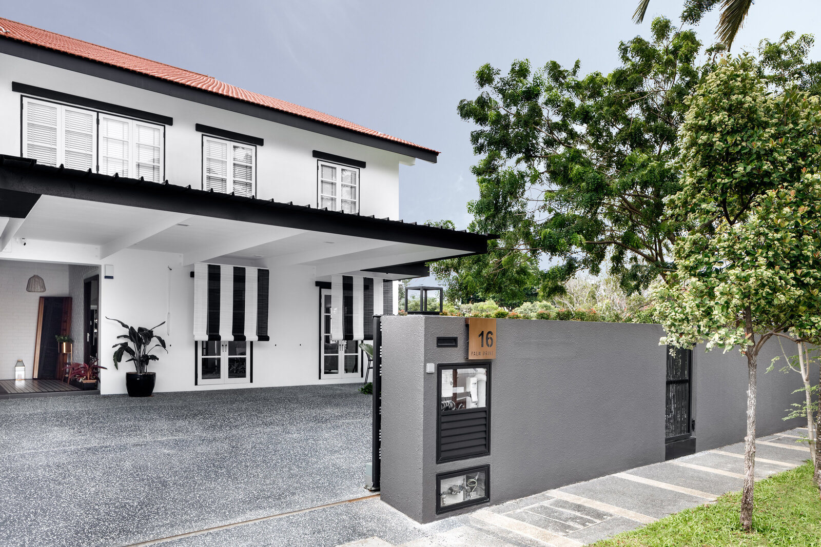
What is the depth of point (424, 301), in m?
4.895
